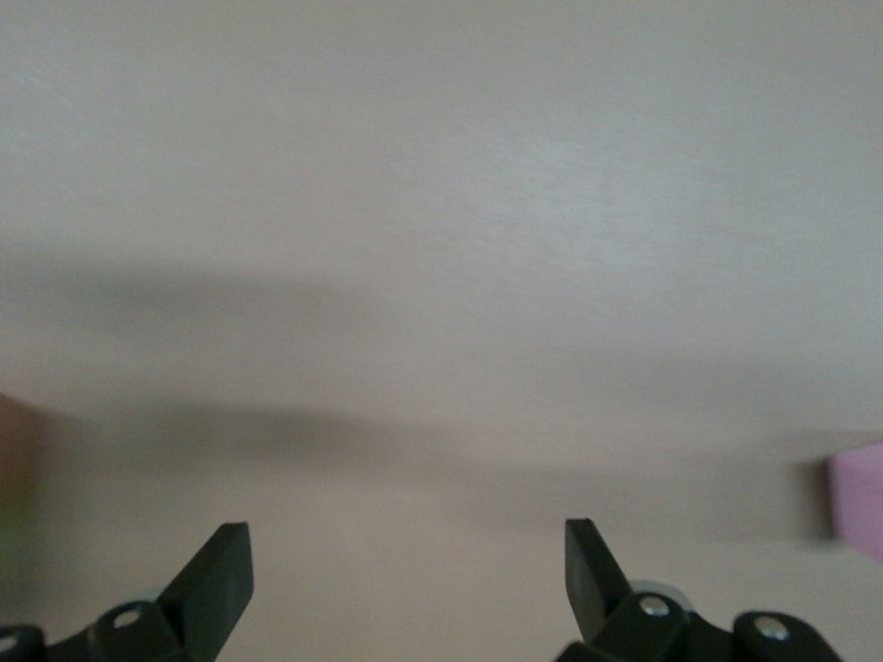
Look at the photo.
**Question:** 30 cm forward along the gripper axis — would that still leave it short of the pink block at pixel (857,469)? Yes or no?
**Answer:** no

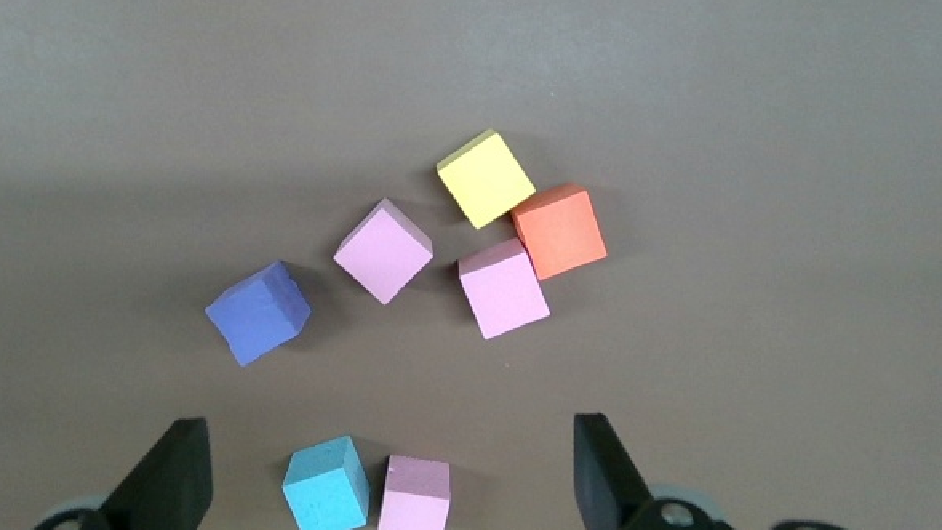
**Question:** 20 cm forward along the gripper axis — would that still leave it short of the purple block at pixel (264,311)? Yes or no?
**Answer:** yes

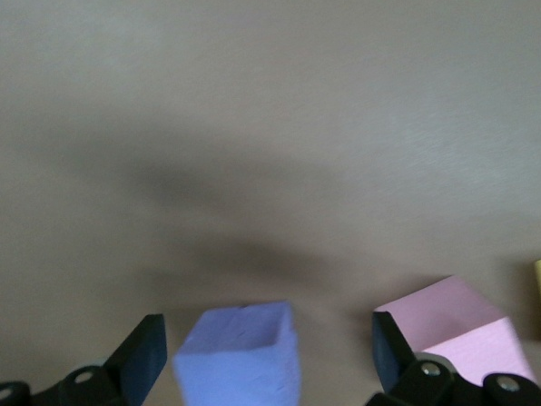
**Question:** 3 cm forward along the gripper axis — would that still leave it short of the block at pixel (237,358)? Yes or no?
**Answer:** no

